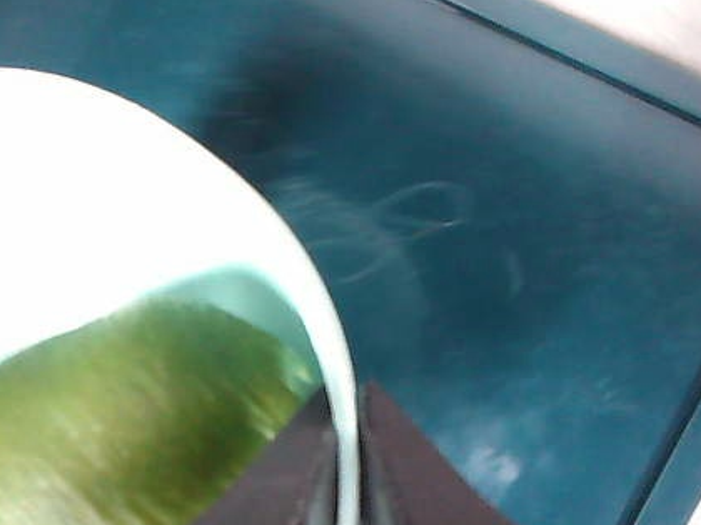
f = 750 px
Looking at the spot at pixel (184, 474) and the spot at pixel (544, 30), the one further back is the spot at pixel (544, 30).
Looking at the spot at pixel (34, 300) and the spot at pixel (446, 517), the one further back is the spot at pixel (34, 300).
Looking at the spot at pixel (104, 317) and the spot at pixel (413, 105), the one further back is the spot at pixel (413, 105).
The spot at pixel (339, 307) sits 220 mm from the camera.
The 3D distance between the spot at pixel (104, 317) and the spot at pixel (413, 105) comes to 111 mm.
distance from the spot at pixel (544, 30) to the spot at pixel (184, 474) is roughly 156 mm
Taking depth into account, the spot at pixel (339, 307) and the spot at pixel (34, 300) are 88 mm apart.
